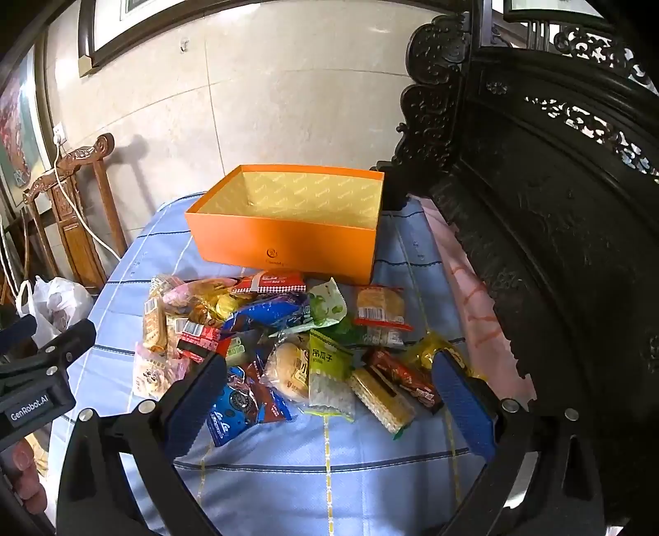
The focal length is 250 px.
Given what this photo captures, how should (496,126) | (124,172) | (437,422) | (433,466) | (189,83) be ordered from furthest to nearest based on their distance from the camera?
(124,172) → (189,83) → (496,126) → (437,422) → (433,466)

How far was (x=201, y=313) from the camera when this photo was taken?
1.029 feet

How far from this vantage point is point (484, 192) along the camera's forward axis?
383 mm

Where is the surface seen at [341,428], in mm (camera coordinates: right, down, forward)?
(21, 179, 259)

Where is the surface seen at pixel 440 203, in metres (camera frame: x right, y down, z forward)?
(0.255, -0.159, 0.495)

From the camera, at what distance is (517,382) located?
10.65 inches

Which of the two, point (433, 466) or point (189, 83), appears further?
point (189, 83)

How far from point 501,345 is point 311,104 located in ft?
1.98

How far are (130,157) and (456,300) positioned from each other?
0.89m

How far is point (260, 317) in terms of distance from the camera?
25.8cm

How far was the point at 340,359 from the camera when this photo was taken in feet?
0.97

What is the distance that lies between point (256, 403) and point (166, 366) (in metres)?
0.13

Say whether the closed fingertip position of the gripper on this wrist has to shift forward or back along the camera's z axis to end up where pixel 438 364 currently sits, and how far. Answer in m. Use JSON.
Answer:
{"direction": "back", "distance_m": 0.031}

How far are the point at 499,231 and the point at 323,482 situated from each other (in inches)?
17.33

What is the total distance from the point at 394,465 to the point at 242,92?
72.7 cm

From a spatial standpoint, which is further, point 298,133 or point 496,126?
point 298,133

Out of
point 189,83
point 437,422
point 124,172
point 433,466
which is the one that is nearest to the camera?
point 433,466

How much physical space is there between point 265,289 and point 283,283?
0.03 metres

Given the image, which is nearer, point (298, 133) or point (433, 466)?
point (433, 466)

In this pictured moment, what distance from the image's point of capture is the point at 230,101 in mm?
456

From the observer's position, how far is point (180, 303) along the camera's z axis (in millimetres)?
309

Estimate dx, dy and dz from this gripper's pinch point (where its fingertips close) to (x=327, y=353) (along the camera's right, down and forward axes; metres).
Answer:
(0.003, 0.054, 0.154)

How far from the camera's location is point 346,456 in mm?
235

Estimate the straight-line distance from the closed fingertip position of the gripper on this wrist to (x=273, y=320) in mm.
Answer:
148

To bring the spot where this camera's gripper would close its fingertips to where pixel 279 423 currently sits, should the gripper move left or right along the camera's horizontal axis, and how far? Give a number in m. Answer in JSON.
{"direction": "left", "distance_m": 0.054}

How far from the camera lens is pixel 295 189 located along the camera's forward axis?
20.92 inches

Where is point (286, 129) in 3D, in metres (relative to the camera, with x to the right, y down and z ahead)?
(-0.086, -0.341, 0.514)
